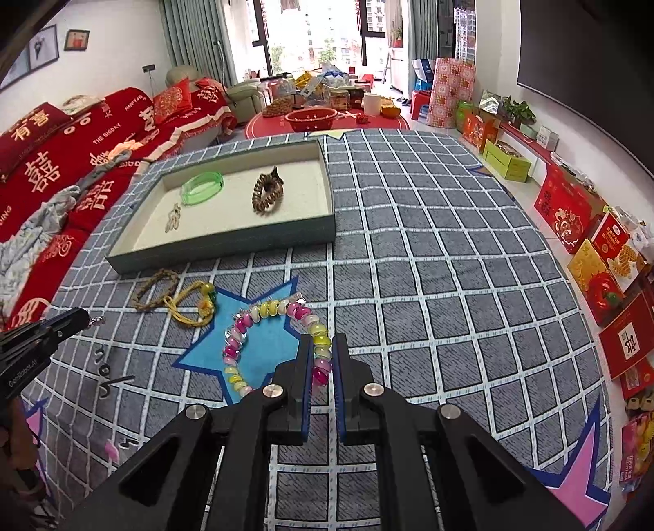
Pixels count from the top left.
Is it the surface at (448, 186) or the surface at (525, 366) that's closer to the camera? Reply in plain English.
In the comparison between the surface at (448, 186) and the surface at (525, 366), the closer to the camera is the surface at (525, 366).

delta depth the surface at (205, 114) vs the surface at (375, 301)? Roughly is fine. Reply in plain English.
Relative to the camera, the surface at (205, 114) is deeper than the surface at (375, 301) by 1303 mm.

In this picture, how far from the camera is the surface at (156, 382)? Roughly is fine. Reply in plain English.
The image puts the surface at (156, 382) at a depth of 171 mm.

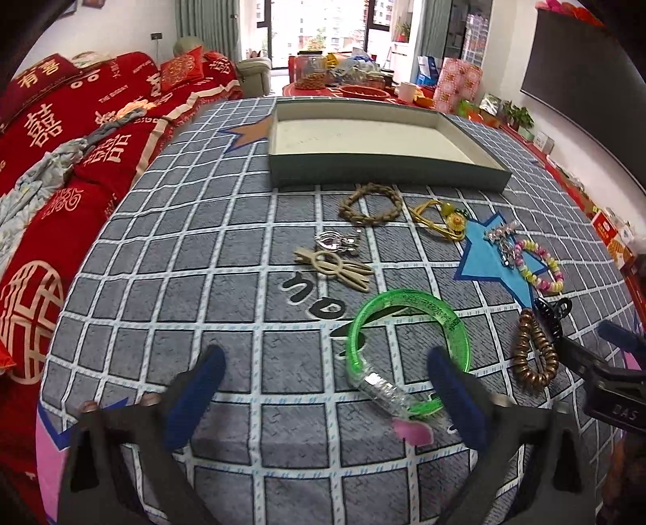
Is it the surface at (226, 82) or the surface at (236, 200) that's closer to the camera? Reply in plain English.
In the comparison between the surface at (226, 82) and the surface at (236, 200), the closer to the camera is the surface at (236, 200).

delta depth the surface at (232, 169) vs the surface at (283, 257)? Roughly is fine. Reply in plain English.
Relative to the camera, the surface at (232, 169) is deeper than the surface at (283, 257) by 71 mm.

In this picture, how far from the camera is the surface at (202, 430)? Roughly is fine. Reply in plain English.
The image puts the surface at (202, 430) at a depth of 102 mm.

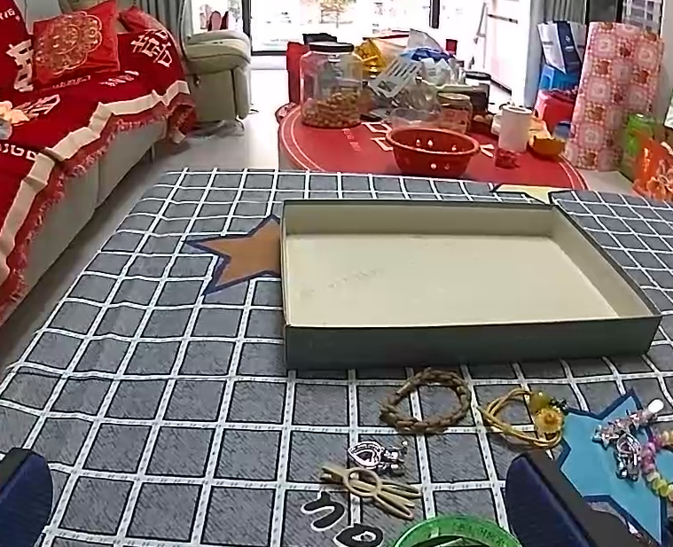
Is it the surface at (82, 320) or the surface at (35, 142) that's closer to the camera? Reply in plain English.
In the comparison between the surface at (82, 320) and the surface at (35, 142), the closer to the camera is the surface at (82, 320).

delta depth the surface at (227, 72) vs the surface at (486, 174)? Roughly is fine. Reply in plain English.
Relative to the camera, the surface at (227, 72) is deeper than the surface at (486, 174) by 1430 mm.

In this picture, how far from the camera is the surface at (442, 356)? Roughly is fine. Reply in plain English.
The image puts the surface at (442, 356) at a depth of 363 mm.

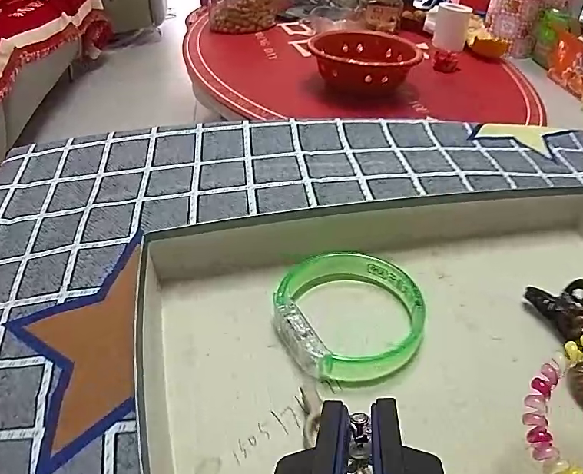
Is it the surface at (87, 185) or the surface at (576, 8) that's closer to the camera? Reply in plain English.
In the comparison between the surface at (87, 185) and the surface at (576, 8), the closer to the camera is the surface at (87, 185).

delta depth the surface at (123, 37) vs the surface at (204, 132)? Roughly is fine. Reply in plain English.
Relative to the camera, the surface at (123, 37) is deeper than the surface at (204, 132) by 1789 mm.

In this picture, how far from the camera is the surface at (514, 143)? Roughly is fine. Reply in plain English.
The image puts the surface at (514, 143) at a depth of 394 mm.

